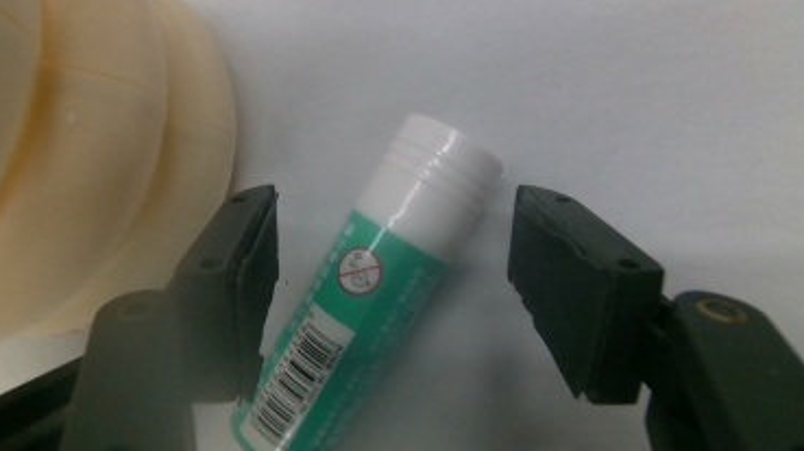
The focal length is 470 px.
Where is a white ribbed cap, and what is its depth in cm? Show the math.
Location: (425, 194)
Edges: (400, 237), (462, 134)
Size in the image = √((462 − 400)² + (237 − 134)²) = 120 px
True size ≈ 2.5 cm
Distance = focal length × true size ÷ size in the image = 470 × 2.5 ÷ 120 = 9.8 cm
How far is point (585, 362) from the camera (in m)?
0.071
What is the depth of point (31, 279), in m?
0.085
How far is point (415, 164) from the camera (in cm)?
10.0
